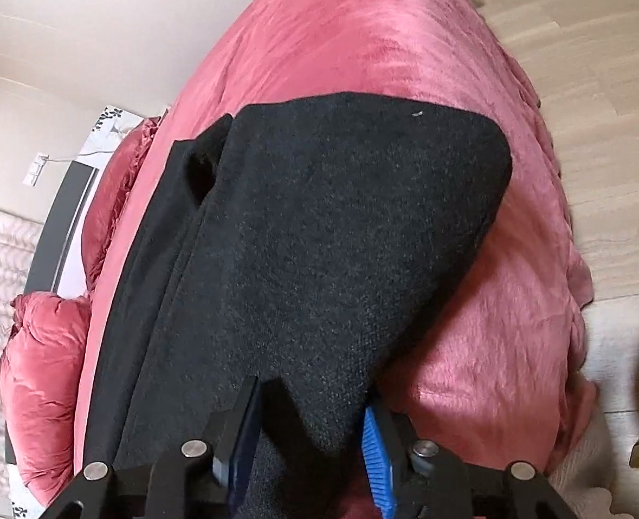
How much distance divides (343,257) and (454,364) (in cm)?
6.2

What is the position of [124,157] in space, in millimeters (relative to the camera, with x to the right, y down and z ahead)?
(-748, -417, 1092)

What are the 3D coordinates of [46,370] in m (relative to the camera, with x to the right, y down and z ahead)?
(-0.987, 0.373, 0.847)

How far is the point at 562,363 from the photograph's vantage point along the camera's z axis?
0.624 feet

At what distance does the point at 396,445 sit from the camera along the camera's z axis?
8.1 cm

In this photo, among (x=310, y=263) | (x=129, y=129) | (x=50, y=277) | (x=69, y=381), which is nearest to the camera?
(x=310, y=263)

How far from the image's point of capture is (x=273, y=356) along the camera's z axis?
0.453ft

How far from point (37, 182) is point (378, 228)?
2.422m

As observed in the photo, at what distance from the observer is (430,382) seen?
114 mm

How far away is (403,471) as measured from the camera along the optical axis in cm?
7.0

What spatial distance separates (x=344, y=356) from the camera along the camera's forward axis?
0.120 meters

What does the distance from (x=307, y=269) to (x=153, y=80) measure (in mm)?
2283

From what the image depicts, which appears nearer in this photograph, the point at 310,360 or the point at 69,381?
the point at 310,360

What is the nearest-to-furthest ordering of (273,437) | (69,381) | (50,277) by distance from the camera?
(273,437)
(69,381)
(50,277)

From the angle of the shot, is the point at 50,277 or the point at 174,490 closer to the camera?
the point at 174,490

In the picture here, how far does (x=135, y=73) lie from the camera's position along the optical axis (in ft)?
5.533

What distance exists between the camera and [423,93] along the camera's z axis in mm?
160

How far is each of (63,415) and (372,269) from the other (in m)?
1.292

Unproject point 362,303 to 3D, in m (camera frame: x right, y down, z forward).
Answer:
(0.016, 0.016, 0.123)

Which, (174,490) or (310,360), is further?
(310,360)

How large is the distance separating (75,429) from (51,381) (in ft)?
0.649

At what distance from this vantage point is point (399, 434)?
86 mm

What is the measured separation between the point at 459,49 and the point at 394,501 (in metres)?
0.271
